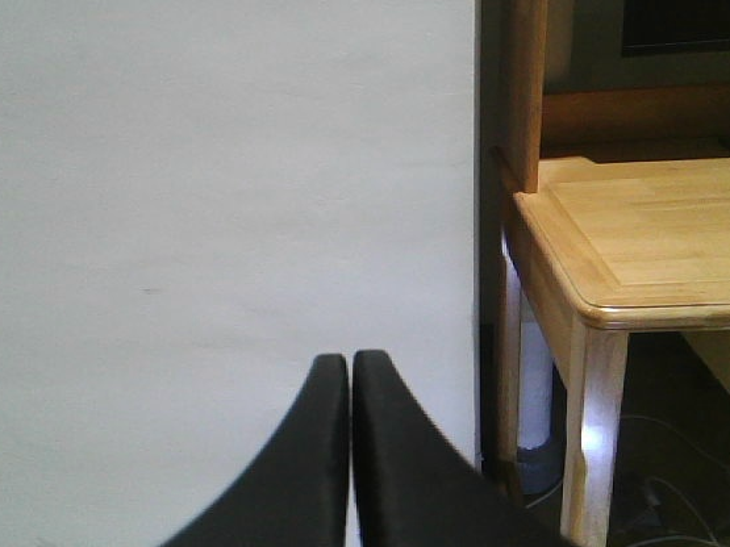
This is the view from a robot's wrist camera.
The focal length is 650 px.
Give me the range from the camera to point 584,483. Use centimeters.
About 67.9 centimeters.

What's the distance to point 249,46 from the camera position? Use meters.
About 0.752 meters.

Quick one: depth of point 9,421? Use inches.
About 39.9 inches.

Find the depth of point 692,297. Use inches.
About 22.5 inches.

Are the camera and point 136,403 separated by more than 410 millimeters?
Yes.

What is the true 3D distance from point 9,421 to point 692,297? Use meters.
About 0.958 meters.

